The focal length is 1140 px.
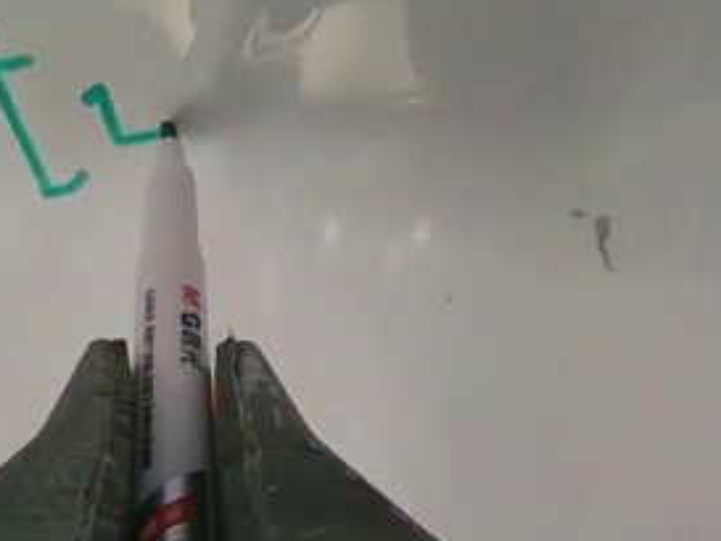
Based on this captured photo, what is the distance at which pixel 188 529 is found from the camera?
9.1cm

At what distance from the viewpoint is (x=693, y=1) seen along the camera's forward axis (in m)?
0.178

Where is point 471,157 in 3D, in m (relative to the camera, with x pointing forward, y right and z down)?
(0.193, 0.018, -0.019)

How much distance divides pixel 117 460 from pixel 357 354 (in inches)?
4.90

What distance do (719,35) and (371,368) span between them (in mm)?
86

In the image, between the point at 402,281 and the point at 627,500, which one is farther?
the point at 627,500

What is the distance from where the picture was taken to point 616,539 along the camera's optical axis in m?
0.252

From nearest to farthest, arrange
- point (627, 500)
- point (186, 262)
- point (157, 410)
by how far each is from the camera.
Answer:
point (157, 410)
point (186, 262)
point (627, 500)

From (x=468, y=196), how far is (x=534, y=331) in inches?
1.29

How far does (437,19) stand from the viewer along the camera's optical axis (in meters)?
0.178

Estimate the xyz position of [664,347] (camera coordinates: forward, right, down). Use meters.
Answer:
(0.219, 0.054, 0.014)

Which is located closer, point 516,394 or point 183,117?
point 183,117

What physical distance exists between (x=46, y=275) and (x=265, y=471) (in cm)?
12.5

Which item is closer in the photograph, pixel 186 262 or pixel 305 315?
pixel 186 262

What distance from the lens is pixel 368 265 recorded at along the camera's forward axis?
207 mm

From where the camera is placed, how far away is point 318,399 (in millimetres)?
228

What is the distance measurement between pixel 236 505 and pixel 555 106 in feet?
0.379

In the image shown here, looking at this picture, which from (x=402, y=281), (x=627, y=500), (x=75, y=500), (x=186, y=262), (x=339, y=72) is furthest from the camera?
(x=627, y=500)

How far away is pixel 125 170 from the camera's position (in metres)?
0.194

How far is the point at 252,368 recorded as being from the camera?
0.420 feet

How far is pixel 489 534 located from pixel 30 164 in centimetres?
12.7

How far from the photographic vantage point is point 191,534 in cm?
9.1

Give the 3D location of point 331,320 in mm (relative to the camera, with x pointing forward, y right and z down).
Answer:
(215, -6, 9)
